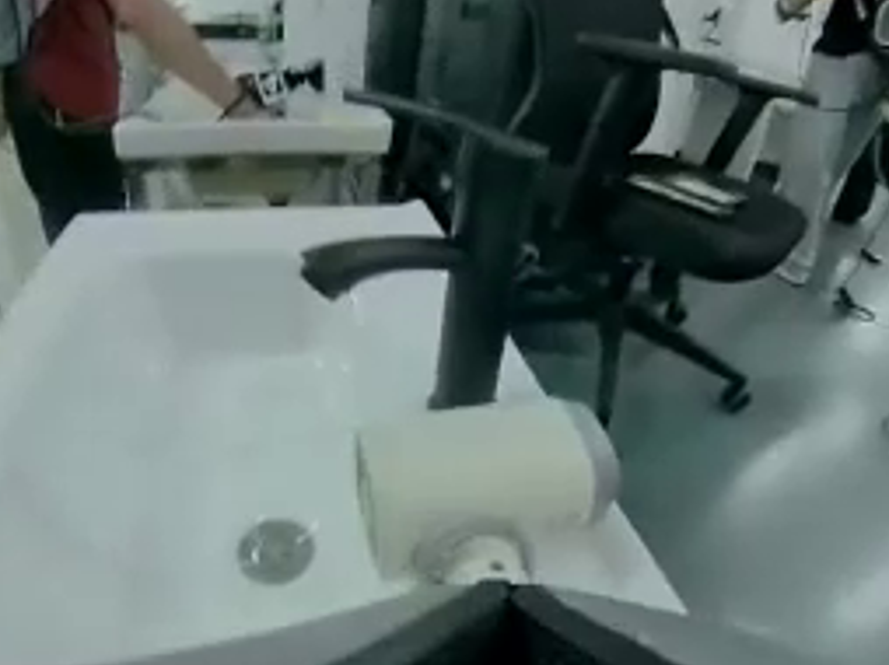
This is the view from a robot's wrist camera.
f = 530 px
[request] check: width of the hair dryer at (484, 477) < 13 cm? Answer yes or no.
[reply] yes
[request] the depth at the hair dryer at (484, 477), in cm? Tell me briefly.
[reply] In camera coordinates, the hair dryer at (484, 477) has a depth of 22.4 cm.
